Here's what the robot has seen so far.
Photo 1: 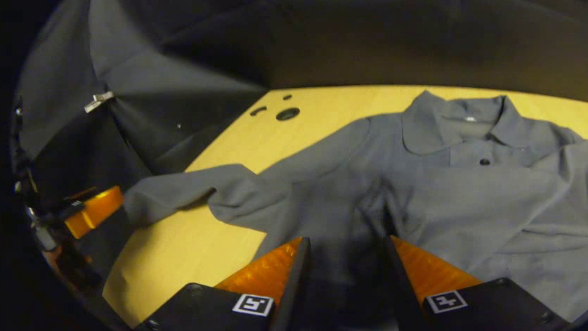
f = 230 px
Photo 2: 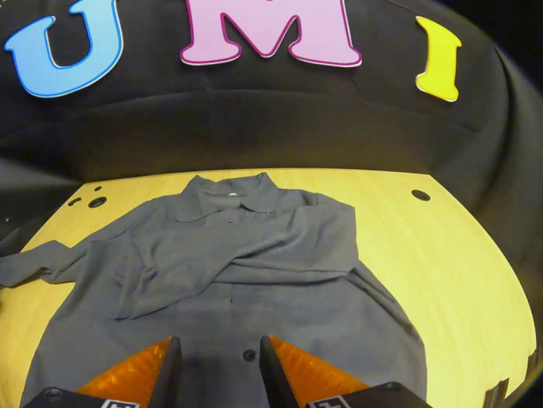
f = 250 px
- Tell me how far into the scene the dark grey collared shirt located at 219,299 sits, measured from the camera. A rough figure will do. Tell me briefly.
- Somewhere near 30 cm.
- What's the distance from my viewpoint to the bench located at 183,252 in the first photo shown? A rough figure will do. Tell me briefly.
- 28 cm.
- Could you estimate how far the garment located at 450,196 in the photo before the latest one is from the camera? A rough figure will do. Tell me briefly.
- Approximately 18 cm.
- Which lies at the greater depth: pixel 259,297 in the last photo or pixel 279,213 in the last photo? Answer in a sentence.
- That would be pixel 279,213 in the last photo.
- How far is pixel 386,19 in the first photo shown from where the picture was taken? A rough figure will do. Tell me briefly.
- Roughly 29 cm.
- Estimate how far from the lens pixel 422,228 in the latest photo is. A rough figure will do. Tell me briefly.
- 46 cm from the camera.
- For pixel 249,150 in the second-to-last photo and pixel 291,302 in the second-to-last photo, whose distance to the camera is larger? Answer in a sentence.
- Pixel 249,150 in the second-to-last photo lies farther out.
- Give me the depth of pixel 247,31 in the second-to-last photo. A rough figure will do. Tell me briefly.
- 39 cm.
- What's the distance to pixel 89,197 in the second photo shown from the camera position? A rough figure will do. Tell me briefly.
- Approximately 56 cm.
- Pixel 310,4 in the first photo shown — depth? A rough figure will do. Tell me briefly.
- Around 30 cm.
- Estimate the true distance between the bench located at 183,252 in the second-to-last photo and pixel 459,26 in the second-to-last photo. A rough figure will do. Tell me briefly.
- Around 61 cm, point to point.
